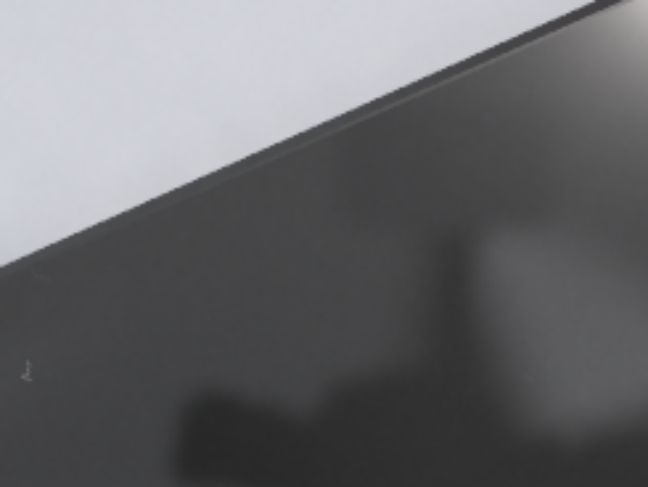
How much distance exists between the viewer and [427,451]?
131mm

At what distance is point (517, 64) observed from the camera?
126mm

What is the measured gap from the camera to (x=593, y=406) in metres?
0.128

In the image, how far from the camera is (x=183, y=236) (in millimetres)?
132

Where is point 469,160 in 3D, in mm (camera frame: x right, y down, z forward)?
(18, -10, 128)

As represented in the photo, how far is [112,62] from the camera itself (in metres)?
0.140

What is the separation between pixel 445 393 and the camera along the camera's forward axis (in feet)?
0.427

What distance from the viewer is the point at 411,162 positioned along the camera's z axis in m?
0.129

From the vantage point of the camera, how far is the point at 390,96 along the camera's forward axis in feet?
0.425

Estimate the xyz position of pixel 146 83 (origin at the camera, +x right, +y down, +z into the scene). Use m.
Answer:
(-0.025, -0.022, 0.140)
